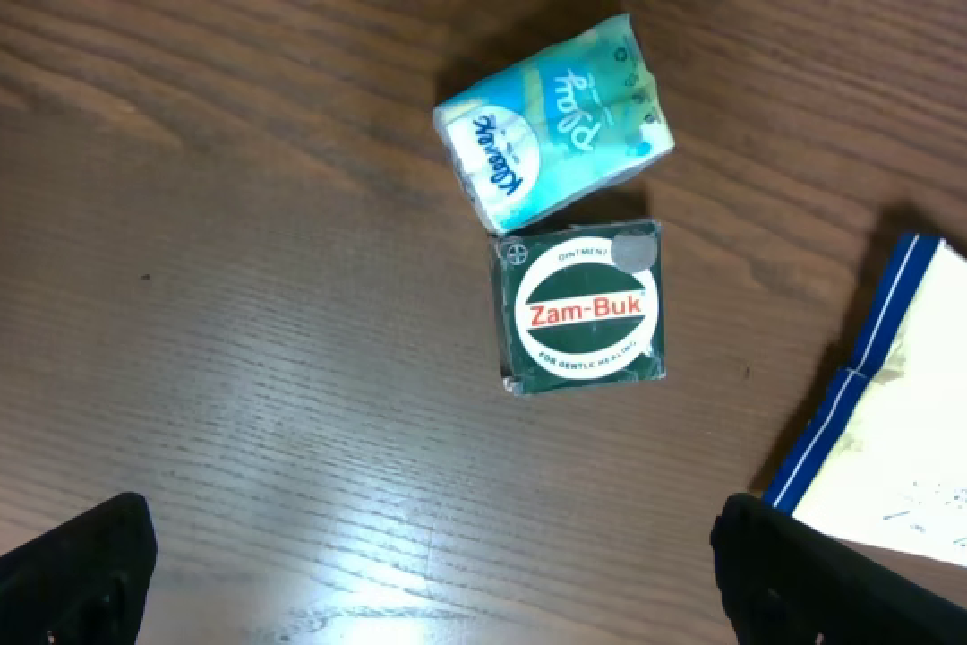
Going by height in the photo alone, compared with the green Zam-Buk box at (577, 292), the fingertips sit lower.
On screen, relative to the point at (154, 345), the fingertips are lower.
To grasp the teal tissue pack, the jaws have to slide right.
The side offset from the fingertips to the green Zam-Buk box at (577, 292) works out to 0.06 meters to the right.
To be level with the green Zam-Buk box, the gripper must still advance 0.14 meters.
